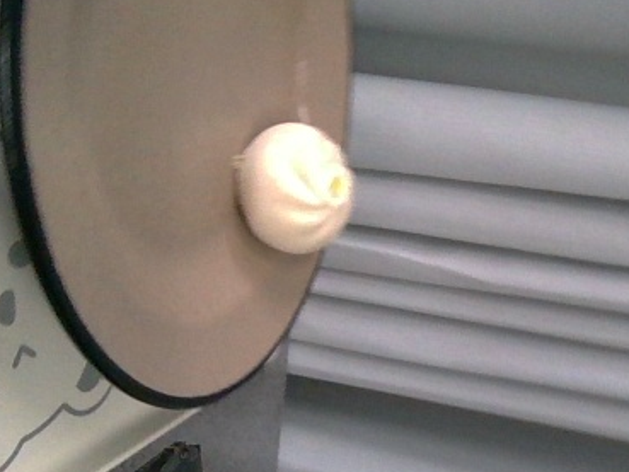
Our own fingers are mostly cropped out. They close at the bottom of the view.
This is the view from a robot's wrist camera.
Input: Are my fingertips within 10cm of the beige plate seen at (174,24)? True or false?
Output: false
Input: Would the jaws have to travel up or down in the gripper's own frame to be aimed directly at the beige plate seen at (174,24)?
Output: up
